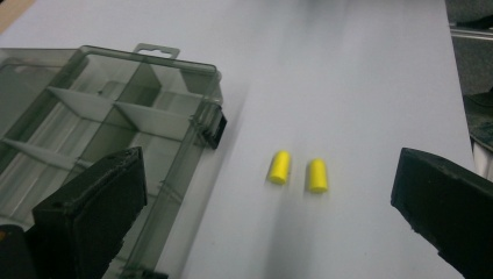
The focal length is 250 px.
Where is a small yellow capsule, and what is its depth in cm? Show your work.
Position in the image: (281, 159)
Edge pixels: (276, 182), (284, 151)
Span in the image = sqrt((284 - 276)^2 + (182 - 151)^2) = 32 px
Physical span: about 2.5 cm
Depth = focal length * physical span / span in the image = 250 * 2.5 / 32 = 19.5 cm
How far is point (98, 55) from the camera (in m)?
0.223
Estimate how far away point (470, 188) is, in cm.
6.3
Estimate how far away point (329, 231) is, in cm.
17.3
